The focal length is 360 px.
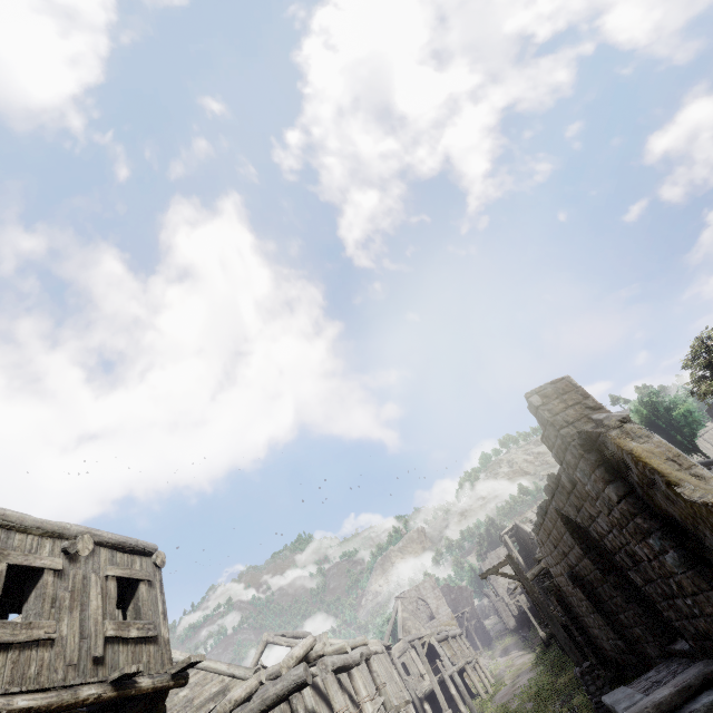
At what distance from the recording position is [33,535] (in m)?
7.05

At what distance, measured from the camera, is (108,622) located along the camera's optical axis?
7285 mm

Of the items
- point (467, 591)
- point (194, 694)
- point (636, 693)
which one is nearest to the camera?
point (636, 693)

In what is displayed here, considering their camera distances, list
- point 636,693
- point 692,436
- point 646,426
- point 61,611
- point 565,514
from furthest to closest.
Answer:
1. point 646,426
2. point 692,436
3. point 565,514
4. point 636,693
5. point 61,611

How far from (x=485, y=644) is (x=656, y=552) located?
2843 inches

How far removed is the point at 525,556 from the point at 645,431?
47209 mm

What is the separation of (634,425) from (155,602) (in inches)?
462

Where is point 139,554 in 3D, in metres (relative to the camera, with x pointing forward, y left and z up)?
(9.12, 5.54, -5.06)

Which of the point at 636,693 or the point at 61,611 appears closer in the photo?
the point at 61,611

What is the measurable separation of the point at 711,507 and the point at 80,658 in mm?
11249

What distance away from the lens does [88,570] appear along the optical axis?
7.63 metres

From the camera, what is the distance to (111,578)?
7973 mm

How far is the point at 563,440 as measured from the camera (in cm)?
874

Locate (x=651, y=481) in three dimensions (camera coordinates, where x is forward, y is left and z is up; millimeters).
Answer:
(6836, -5650, -2403)

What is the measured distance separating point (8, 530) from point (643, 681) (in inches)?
615

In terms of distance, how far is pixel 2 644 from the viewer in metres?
5.66

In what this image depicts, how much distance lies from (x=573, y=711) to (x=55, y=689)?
16713 mm

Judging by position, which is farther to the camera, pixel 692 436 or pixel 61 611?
pixel 692 436

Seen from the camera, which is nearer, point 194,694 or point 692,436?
point 194,694

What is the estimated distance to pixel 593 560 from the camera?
464 inches

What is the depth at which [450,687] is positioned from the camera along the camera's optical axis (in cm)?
2459

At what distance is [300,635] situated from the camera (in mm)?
24719

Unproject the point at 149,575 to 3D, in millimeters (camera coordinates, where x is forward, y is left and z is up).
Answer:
(8898, 5158, -5464)
